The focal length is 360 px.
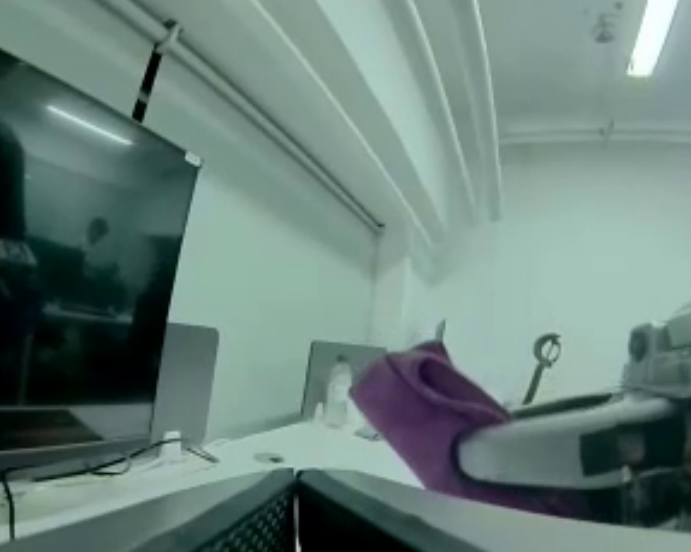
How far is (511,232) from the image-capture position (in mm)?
2996

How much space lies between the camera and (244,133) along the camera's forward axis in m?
1.151

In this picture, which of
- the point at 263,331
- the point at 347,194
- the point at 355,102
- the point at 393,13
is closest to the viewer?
the point at 393,13

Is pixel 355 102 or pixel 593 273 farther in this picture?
pixel 593 273

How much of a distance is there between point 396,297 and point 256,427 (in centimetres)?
128.4

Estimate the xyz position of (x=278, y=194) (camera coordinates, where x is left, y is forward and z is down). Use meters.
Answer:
(0.251, 1.344, -0.313)

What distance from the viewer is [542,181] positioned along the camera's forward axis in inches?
117.26

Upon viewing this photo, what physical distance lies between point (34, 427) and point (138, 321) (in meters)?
0.152

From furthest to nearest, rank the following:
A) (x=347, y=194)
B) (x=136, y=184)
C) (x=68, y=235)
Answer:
1. (x=347, y=194)
2. (x=136, y=184)
3. (x=68, y=235)

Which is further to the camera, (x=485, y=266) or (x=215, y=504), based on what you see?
(x=485, y=266)

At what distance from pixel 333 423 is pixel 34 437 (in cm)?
87.6

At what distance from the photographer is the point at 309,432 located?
0.929 meters

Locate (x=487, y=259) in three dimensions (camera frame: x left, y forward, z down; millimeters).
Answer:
(-1197, 3025, -146)

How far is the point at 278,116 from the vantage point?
126.3 centimetres

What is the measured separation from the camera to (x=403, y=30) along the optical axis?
109.5 centimetres

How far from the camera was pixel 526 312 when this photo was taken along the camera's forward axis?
111.43 inches

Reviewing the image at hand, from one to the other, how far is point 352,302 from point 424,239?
1.095m

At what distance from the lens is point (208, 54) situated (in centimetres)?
92.3

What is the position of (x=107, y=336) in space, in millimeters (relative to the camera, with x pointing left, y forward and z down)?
(241, 317, 61)

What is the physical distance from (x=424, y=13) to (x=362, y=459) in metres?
2.574

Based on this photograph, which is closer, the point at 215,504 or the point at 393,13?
the point at 215,504

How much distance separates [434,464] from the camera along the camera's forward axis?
17.3 centimetres

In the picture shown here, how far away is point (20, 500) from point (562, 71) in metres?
3.574
